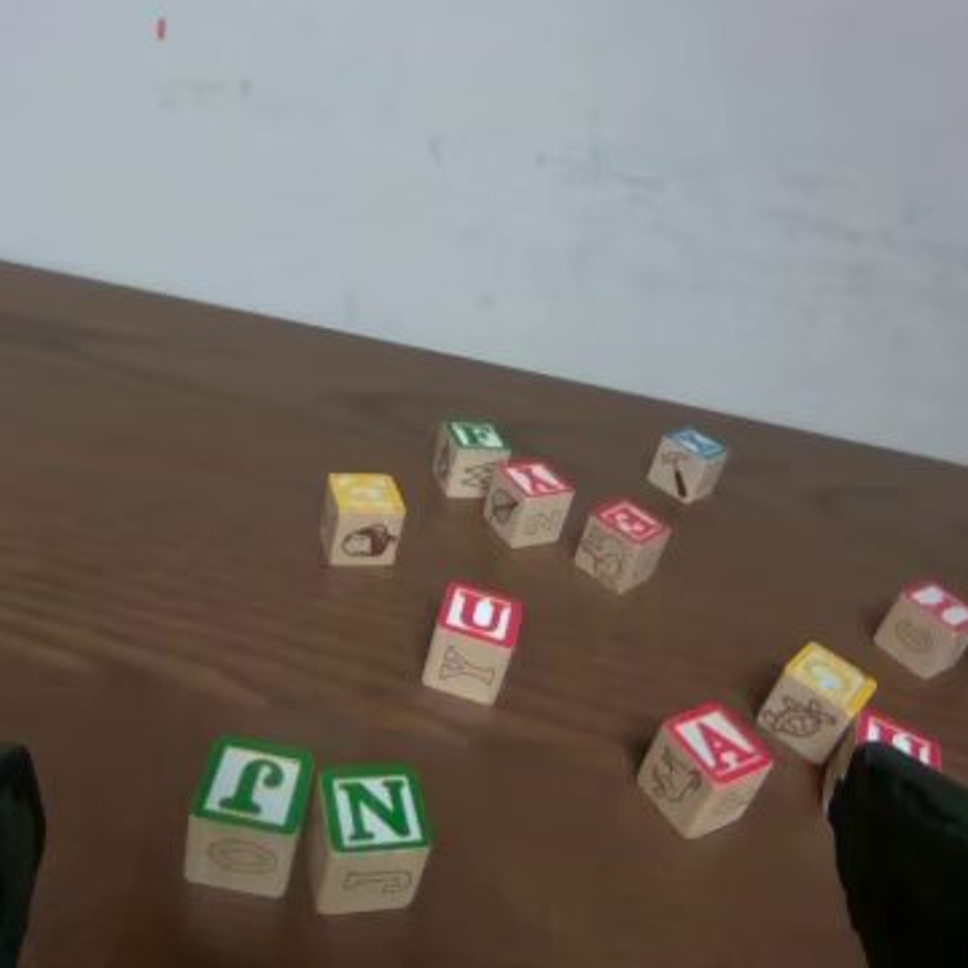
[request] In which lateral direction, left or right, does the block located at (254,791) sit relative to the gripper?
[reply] left
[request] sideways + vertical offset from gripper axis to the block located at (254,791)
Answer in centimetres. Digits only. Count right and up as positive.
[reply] [-5.0, -11.4]
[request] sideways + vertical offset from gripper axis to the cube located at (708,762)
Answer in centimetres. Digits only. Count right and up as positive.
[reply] [9.2, -13.8]
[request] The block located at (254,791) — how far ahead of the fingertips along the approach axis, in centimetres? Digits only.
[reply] 11.3
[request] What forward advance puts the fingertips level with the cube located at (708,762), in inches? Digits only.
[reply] 5.9
